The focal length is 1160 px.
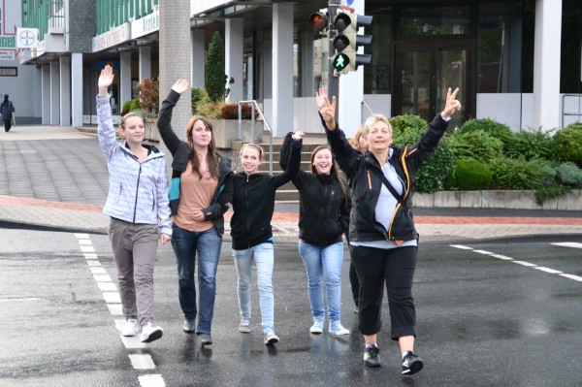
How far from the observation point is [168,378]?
7863 millimetres

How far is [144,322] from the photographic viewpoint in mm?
8945

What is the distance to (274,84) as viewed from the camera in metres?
31.8

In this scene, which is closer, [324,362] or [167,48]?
[324,362]

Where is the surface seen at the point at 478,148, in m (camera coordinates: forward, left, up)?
(24.34, -3.93, 0.93)

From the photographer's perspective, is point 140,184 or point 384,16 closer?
point 140,184

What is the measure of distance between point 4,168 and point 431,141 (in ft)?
73.6

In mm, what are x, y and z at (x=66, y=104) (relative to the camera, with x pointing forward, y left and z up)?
(69000, 13328, 5297)

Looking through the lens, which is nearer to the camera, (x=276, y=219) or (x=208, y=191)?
(x=208, y=191)

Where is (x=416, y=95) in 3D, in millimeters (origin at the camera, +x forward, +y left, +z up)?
(32125, -3471, 2707)

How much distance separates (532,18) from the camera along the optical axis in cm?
3189

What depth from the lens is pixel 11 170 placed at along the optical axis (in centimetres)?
2864

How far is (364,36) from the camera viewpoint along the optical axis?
59.6 ft

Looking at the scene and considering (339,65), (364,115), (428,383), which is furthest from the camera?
(364,115)

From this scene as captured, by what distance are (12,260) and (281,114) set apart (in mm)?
18060

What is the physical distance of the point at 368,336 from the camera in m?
8.44

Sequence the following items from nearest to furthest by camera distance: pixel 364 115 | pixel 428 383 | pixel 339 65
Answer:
1. pixel 428 383
2. pixel 339 65
3. pixel 364 115

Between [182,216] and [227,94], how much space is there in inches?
830

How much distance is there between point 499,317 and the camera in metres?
10.5

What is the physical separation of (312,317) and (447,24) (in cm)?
2256

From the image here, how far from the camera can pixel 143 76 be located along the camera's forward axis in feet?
172

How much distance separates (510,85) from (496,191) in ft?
32.2

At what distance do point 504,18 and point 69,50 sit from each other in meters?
35.2
